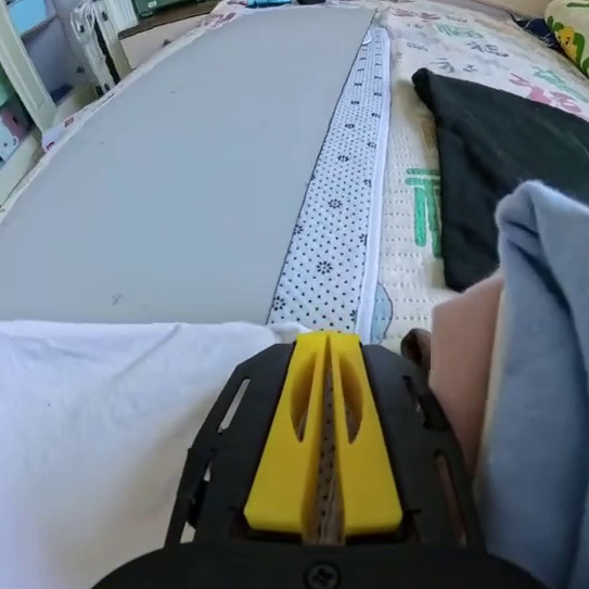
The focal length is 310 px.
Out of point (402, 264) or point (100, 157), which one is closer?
point (402, 264)

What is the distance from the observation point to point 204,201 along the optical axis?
1.266ft

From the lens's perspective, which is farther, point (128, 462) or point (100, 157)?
point (100, 157)

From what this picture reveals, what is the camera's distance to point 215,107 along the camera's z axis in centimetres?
53.8

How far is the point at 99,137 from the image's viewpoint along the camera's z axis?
57.3 cm

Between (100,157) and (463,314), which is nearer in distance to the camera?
(463,314)

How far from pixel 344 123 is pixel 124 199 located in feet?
1.179

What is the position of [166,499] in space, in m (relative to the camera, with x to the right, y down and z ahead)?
(-0.116, 0.169, 0.213)

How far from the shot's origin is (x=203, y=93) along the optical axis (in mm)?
594

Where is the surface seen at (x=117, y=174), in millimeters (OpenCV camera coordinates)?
(-298, -209, 460)

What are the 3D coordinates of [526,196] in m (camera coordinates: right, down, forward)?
(0.104, -0.050, 0.113)

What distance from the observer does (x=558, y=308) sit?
0.096 meters

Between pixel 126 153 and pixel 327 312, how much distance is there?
48.4cm

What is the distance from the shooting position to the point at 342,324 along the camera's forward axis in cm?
28.3

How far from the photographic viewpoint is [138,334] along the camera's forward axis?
285 mm

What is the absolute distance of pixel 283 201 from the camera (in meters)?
0.372

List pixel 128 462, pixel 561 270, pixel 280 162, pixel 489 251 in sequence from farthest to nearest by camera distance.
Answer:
pixel 280 162 > pixel 489 251 > pixel 128 462 > pixel 561 270

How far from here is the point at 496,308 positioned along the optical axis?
0.135 m

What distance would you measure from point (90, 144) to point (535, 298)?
0.789 metres

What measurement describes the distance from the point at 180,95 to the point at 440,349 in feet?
2.461

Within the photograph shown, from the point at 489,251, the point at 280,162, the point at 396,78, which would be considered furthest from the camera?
the point at 396,78

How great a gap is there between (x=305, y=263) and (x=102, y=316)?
23.8 centimetres

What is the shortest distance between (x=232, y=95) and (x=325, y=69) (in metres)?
0.224
